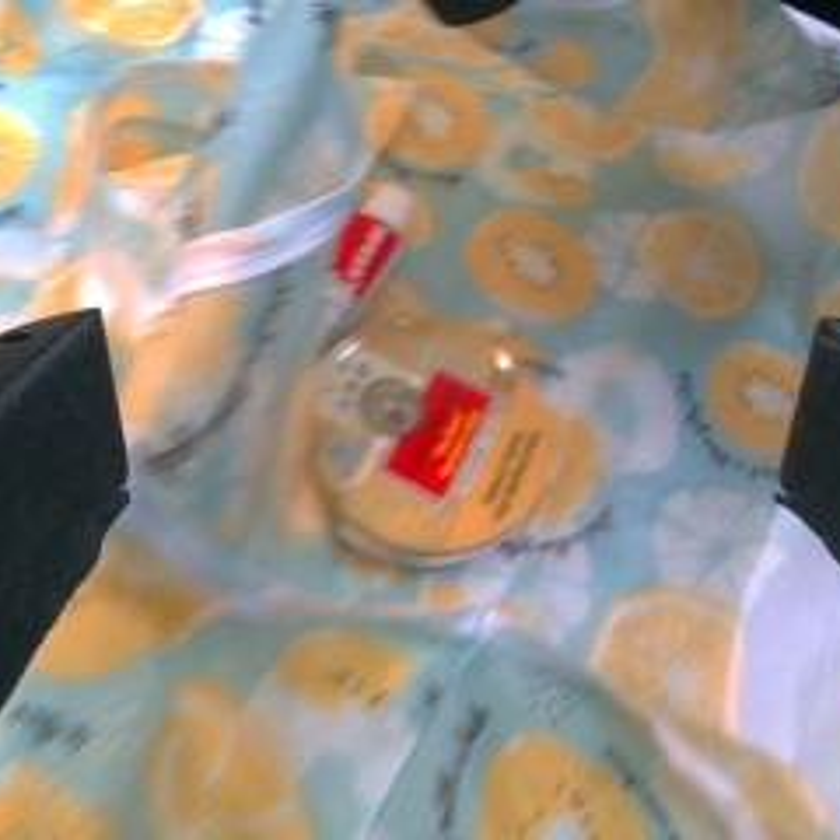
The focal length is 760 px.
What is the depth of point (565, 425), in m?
0.242
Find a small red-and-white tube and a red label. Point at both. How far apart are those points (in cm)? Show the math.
Small red-and-white tube: at (365, 253), depth ≈ 23.7 cm
Red label: at (432, 449), depth ≈ 20.6 cm
Gap in the image plane ≈ 6.3 cm
Depth gap = 23.7 - 20.6 = 3.1 cm
Distance = √(gap in the image plane² + depth gap²) = √(6.3² + 3.1²) = 7.0 cm
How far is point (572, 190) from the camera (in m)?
0.287
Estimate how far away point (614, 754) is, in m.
0.181
